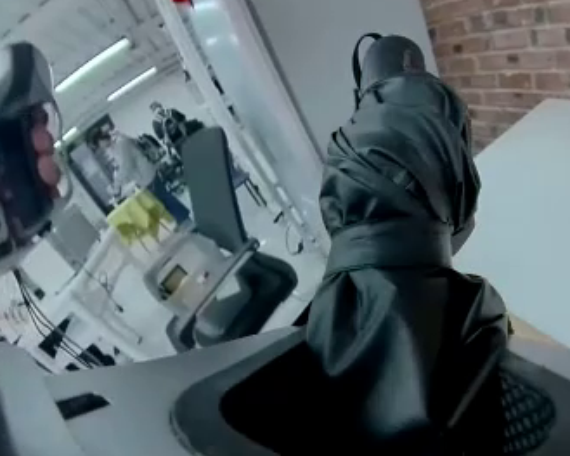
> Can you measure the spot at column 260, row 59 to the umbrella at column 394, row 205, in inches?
21.3 in
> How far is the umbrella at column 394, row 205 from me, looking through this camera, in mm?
88 mm
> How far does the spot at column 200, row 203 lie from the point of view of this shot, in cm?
100.7 cm
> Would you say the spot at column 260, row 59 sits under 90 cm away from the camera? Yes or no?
yes
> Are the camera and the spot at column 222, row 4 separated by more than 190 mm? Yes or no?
yes
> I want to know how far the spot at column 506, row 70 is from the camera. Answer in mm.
456 mm
